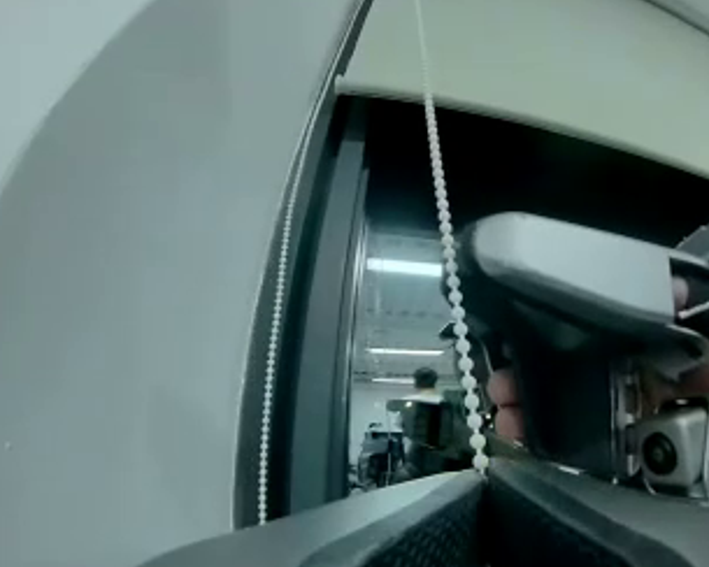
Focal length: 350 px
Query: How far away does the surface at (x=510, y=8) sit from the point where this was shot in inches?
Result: Around 20.3 inches.
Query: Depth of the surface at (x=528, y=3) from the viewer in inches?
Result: Around 21.1 inches.
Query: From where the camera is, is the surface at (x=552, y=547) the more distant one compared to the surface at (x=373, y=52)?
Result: No.
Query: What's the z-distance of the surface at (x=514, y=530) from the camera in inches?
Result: Around 2.9 inches.
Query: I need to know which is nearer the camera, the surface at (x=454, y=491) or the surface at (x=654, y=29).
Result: The surface at (x=454, y=491).
